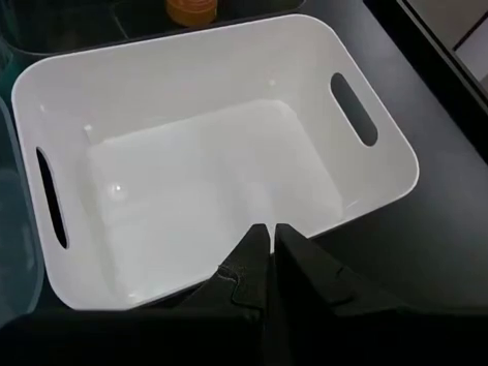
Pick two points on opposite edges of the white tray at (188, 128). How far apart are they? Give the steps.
True span ~ 19.6 cm
Edges: (32, 195), (392, 120)
Span in pixels = sqrt((392 - 32)**2 + (195 - 120)**2) = 368 px
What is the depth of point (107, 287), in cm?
20.5
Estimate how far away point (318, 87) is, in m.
0.249
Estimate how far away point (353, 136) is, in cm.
23.2
